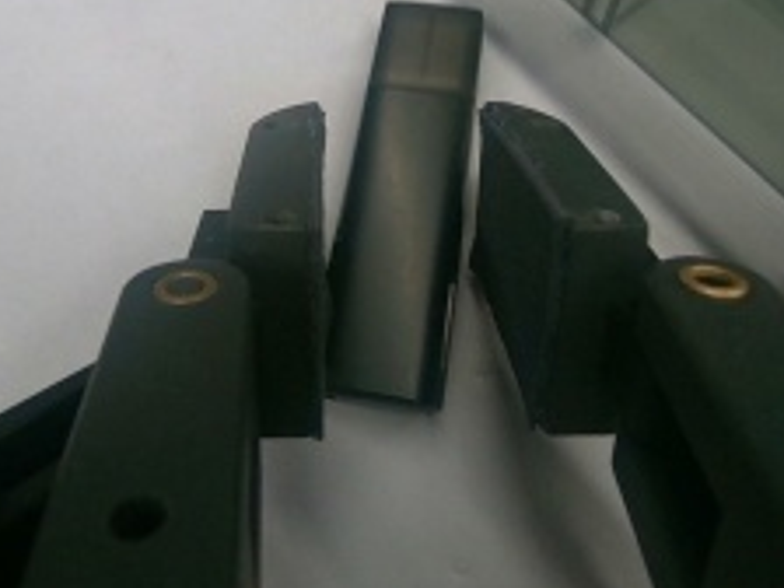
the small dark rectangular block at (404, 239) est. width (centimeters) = 1.5
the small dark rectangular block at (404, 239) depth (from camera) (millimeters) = 97
